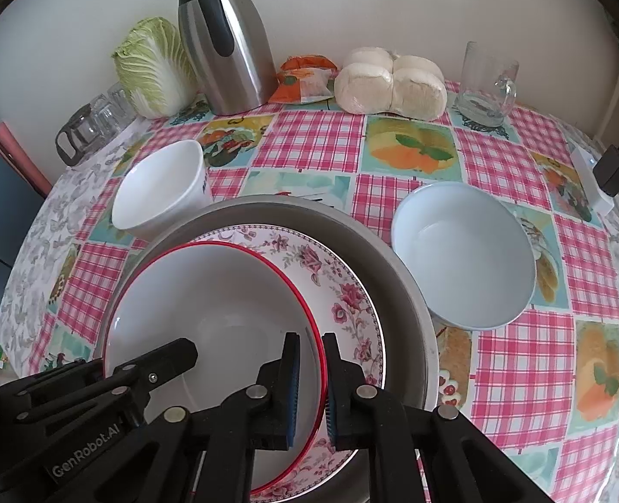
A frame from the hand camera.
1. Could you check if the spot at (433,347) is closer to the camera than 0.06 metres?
no
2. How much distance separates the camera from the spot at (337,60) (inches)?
The spot at (337,60) sits 16.7 inches from the camera.
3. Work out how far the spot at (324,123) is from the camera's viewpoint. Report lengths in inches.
The camera is separated from the spot at (324,123) by 12.5 inches.
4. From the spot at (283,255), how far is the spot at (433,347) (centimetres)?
The distance from the spot at (283,255) to the spot at (433,347) is 11.2 centimetres.
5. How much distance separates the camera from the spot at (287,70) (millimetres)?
From the lens, the spot at (287,70) is about 361 millimetres away.
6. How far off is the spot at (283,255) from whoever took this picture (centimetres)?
Relative to the camera, the spot at (283,255) sits at a depth of 18.0 centimetres.
